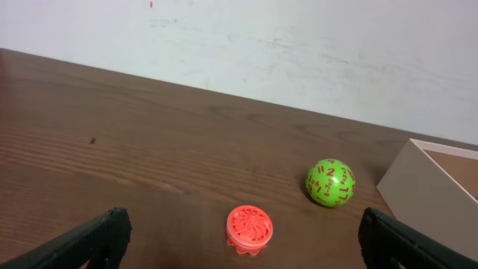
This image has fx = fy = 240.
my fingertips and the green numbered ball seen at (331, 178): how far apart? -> around 9.9 in
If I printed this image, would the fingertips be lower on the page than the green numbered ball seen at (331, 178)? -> yes
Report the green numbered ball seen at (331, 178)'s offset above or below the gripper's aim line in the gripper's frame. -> down 4.7 in
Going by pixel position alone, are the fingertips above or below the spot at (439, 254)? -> above
